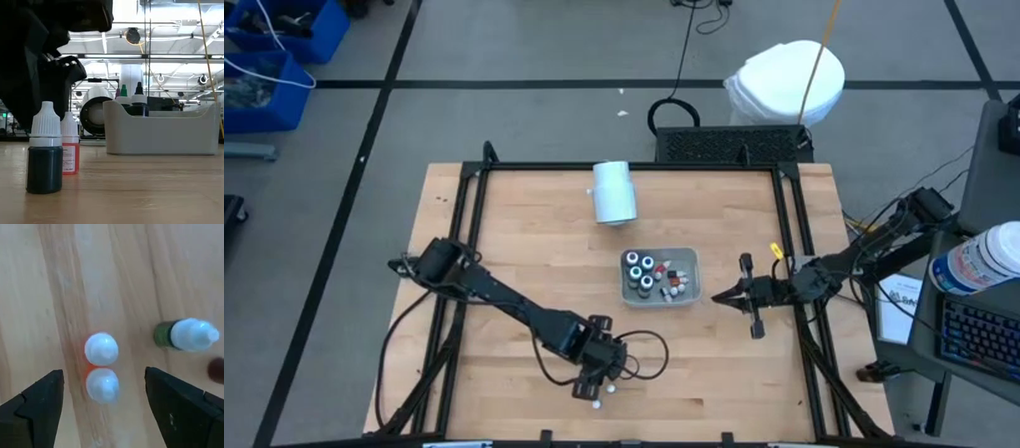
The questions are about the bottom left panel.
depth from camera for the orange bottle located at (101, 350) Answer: 9.6 cm
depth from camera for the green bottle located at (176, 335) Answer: 11.4 cm
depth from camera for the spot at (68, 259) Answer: 13.3 cm
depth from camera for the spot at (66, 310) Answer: 13.4 cm
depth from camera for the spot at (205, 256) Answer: 15.2 cm
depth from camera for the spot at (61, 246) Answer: 13.2 cm
